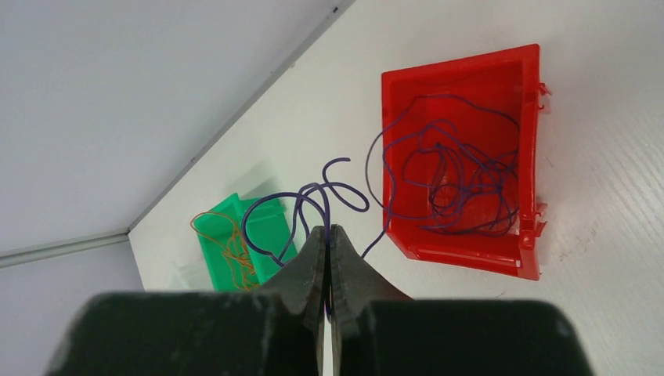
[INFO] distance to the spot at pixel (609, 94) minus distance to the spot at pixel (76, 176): -292 mm
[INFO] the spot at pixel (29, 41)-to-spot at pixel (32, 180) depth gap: 208 mm
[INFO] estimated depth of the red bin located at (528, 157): 232 mm
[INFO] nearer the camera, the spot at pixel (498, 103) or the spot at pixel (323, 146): the spot at pixel (498, 103)
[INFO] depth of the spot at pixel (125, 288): 859 mm
